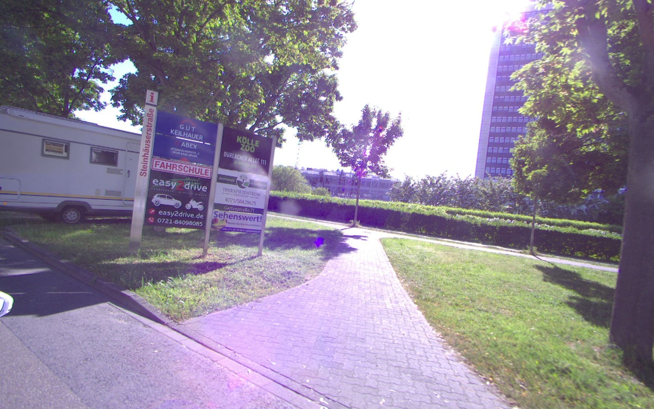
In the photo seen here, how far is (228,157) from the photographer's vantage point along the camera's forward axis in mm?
7491

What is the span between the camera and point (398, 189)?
42.1m

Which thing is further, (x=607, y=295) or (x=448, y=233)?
(x=448, y=233)

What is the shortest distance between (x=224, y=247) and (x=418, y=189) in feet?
124

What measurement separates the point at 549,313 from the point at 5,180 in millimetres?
12569

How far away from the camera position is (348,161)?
70.5ft

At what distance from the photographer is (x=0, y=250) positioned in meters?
6.48

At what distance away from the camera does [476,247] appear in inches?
722

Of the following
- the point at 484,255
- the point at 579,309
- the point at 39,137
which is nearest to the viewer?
the point at 579,309

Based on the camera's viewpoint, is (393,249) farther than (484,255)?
No

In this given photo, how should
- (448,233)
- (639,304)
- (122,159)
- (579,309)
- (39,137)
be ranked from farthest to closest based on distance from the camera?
(448,233), (122,159), (39,137), (579,309), (639,304)

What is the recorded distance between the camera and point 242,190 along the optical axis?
25.6 ft

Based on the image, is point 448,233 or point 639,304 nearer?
point 639,304

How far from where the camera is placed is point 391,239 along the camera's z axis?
16579 mm

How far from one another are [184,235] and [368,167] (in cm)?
1342

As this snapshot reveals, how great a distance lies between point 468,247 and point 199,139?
1465 centimetres

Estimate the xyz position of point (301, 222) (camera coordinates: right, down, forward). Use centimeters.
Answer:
(-159, 50, 1959)

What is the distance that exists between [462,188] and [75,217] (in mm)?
38645

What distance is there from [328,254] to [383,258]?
5.97 feet

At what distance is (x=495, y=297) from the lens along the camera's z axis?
6955mm

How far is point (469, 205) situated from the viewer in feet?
131

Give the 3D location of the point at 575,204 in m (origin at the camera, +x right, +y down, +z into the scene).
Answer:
(7.79, -0.28, 10.61)

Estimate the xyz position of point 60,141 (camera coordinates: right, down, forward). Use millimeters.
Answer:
(-7343, -1890, 9210)
